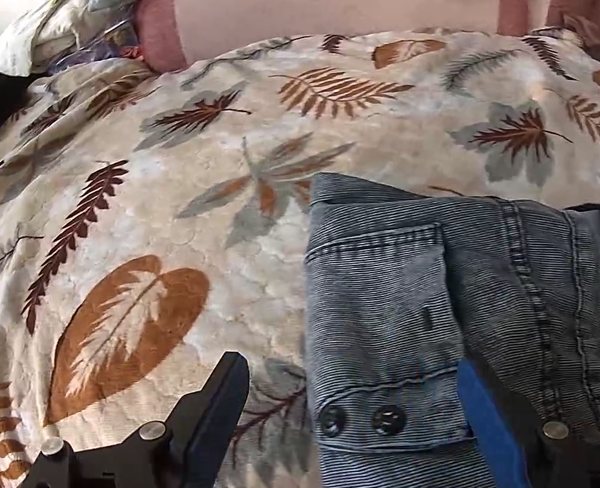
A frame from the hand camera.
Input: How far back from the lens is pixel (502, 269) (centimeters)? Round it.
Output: approx. 17 cm
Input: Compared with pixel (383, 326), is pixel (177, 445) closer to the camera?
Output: yep
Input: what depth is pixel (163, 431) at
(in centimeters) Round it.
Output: approx. 7 cm
